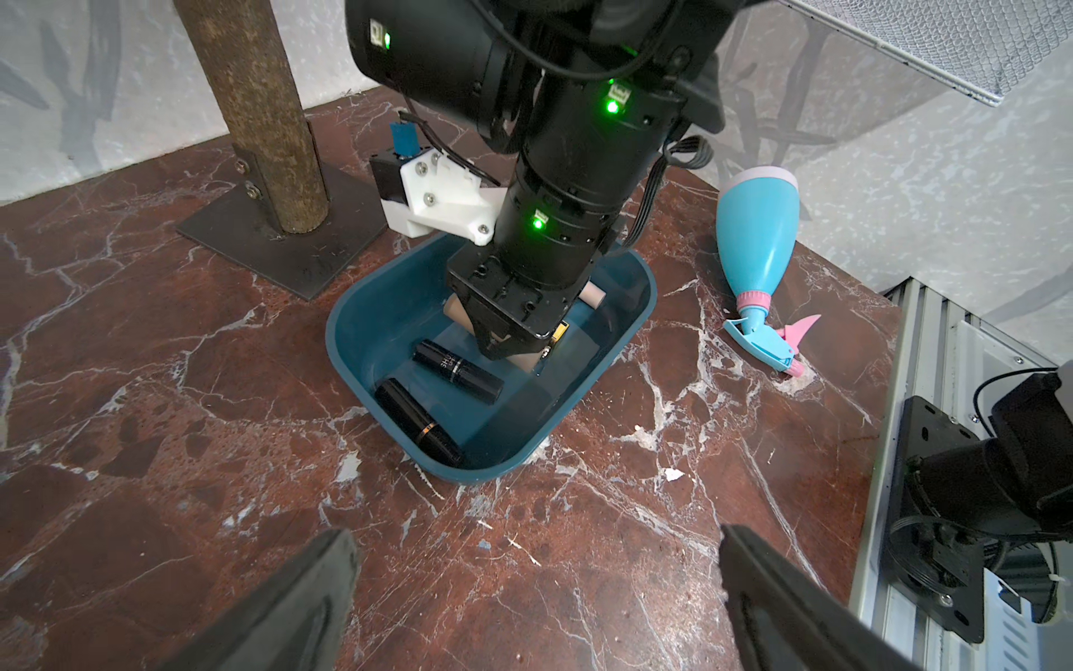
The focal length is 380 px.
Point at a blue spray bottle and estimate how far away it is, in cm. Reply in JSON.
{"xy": [758, 211], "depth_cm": 40.8}
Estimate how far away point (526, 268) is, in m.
0.200
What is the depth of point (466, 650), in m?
0.225
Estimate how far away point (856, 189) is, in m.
0.507
